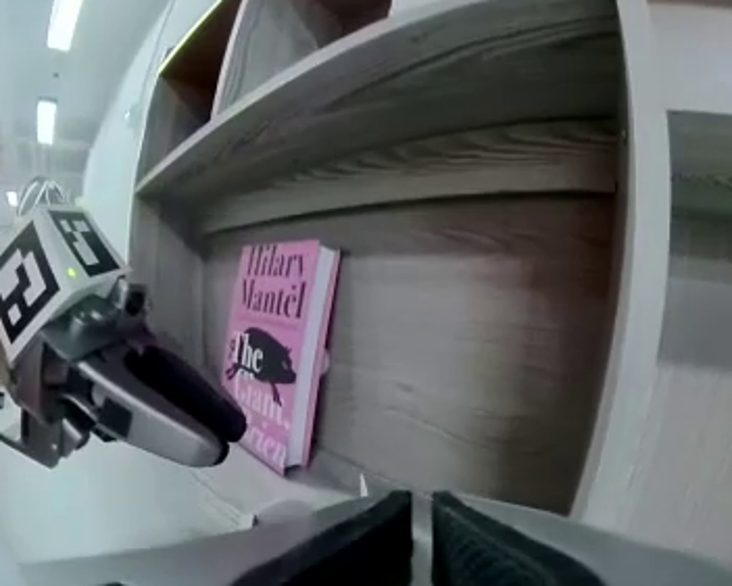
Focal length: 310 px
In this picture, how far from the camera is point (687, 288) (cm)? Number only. 15.1
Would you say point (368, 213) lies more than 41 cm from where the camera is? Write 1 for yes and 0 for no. 0
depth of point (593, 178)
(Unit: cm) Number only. 18.3
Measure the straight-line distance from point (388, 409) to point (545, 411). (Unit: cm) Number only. 15.5
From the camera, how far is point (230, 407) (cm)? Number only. 22.7
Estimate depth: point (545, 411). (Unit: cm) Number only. 20.7
